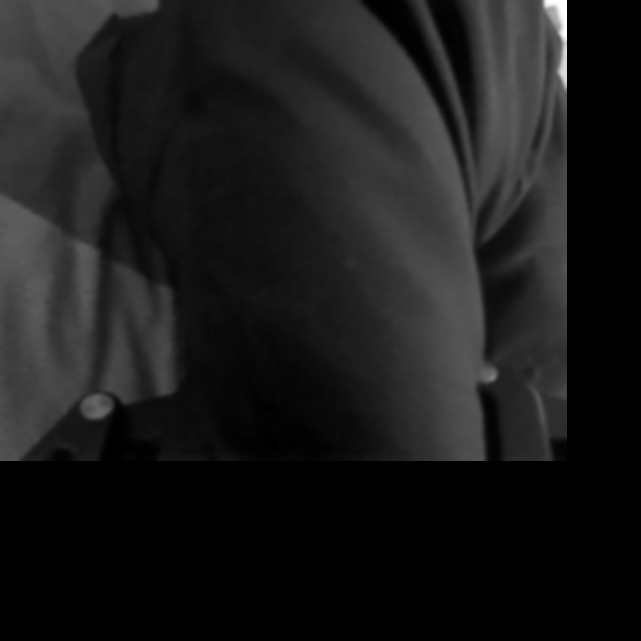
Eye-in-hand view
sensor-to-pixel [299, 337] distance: 7 cm
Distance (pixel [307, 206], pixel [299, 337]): 2 cm
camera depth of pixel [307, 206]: 7 cm
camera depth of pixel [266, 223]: 7 cm
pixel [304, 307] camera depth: 7 cm
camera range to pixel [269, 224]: 7 cm
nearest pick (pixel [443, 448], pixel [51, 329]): Pixel [443, 448]
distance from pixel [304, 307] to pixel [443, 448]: 3 cm
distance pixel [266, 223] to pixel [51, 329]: 12 cm
